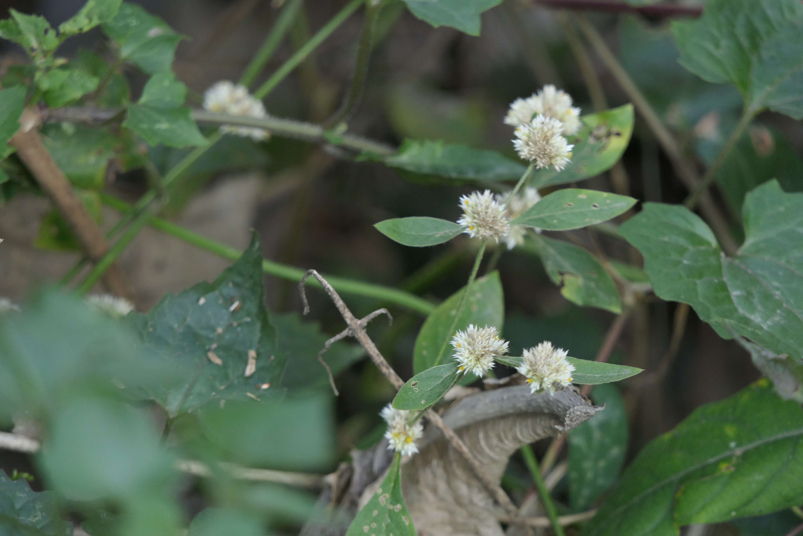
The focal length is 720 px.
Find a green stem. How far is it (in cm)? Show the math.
Pixel: (279, 268)
Edge pixels: (100, 198), (430, 311)
Apparent span = √((430 − 100)² + (311 − 198)²) = 349 px
Real span ≈ 11.9 cm
Distance = focal length × real span / apparent span = 720 × 11.9 / 349 = 24.6 cm
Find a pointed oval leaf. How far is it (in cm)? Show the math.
Pixel: (573, 209)
Edge pixels: (511, 222), (634, 201)
Apparent span = √((634 − 511)² + (222 − 201)²) = 125 px
Real span ≈ 3.1 cm
Distance = focal length × real span / apparent span = 720 × 3.1 / 125 = 17.9 cm
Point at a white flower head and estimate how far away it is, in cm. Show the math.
Pixel: (546, 108)
Edge pixels: (510, 108), (579, 111)
Apparent span = √((579 − 510)² + (111 − 108)²) = 69 px
Real span ≈ 1.9 cm
Distance = focal length × real span / apparent span = 720 × 1.9 / 69 = 19.8 cm
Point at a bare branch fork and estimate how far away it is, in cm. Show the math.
Pixel: (397, 383)
Edge pixels: (306, 275), (518, 518)
Apparent span = √((518 − 306)² + (518 − 275)²) = 322 px
Real span ≈ 8.2 cm
Distance = focal length × real span / apparent span = 720 × 8.2 / 322 = 18.3 cm
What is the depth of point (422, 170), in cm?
24.1
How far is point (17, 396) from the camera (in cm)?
11.6
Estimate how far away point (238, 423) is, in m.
0.121
